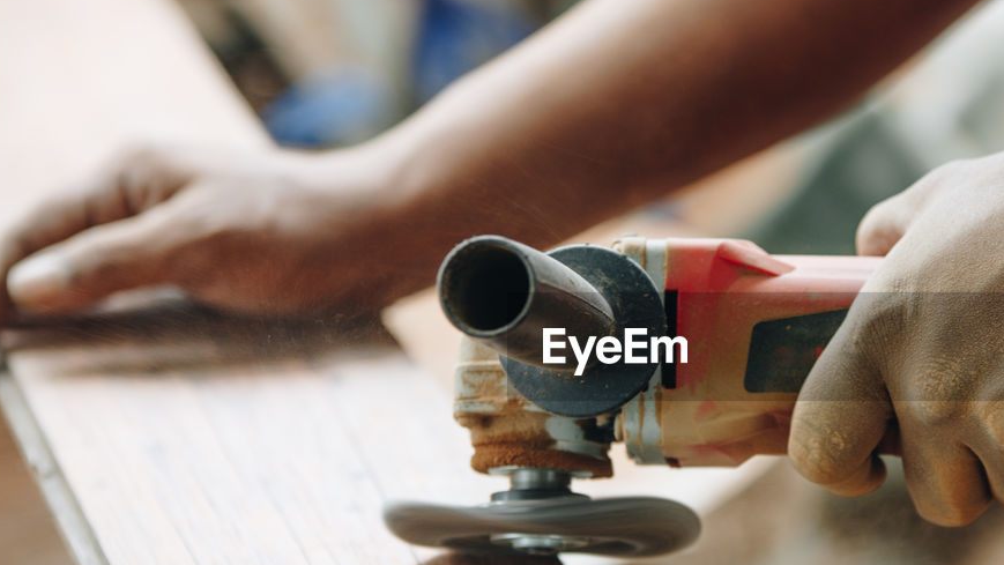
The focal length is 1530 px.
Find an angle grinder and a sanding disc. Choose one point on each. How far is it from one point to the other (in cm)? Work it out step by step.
Angle grinder: pixel (724, 378), depth ≈ 47.8 cm
Sanding disc: pixel (548, 526), depth ≈ 48.0 cm
Gap in the image plane ≈ 7.2 cm
Depth gap = 48.0 - 47.8 = 0.2 cm
Total distance = √(gap in the image plane² + depth gap²) = √(7.2² + 0.2²) = 7.2 cm
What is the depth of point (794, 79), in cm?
61.9
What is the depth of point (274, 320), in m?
0.62
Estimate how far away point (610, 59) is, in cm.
59.5
